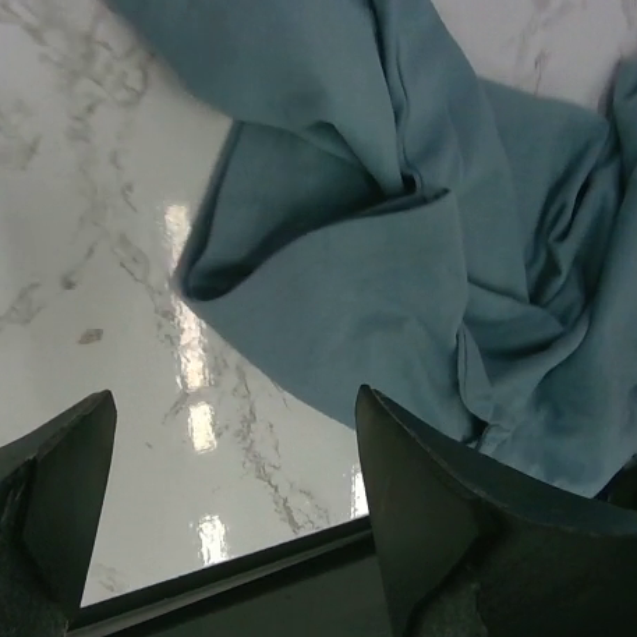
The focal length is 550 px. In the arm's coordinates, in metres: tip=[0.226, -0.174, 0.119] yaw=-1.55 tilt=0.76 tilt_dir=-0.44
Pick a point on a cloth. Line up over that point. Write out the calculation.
Cloth: pixel (428, 233)
Going straight down, the gripper lands at: (143, 331)
Error right in the picture ≈ 0.115 m
Error up in the picture ≈ 0.043 m
Picture right, in the arm's axes = (cos(yaw), sin(yaw)) = (cos(-1.55), sin(-1.55)) = (0.021, -1.000)
Picture up, in the arm's axes = (-sin(yaw), cos(yaw)) = (1.000, 0.021)
Move = error right · picture right + error up · picture up = 0.115 · (0.021, -1.000) + 0.043 · (1.000, 0.021) = (0.045, -0.114) m
New position = tip + move = (0.226, -0.174) + (0.045, -0.114) = (0.271, -0.288) m
Length of the move = √(0.045² + (-0.114)²) = 0.123 m
Already lined up (within 0.02 m)? 0.123 ≥ 0.02, so no
